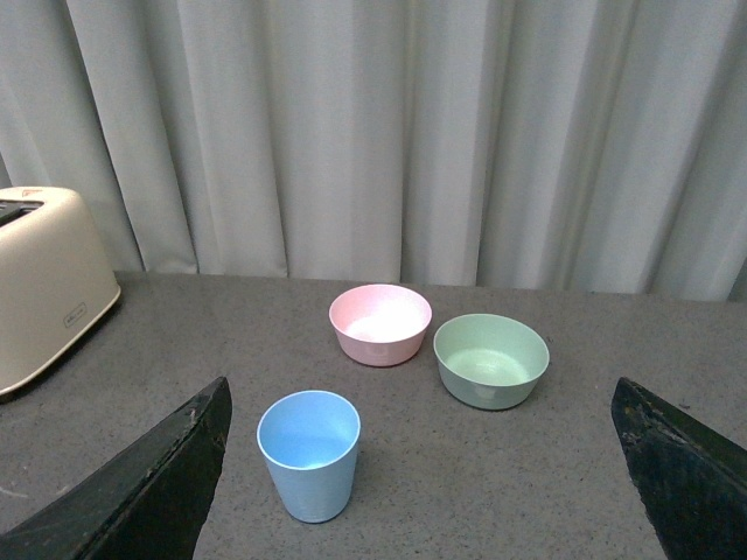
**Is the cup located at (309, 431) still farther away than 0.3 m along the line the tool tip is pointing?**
no

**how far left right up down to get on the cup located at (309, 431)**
Along its own axes, the gripper should go toward the cup located at (309, 431) by 0.064 m left and 0.237 m down.

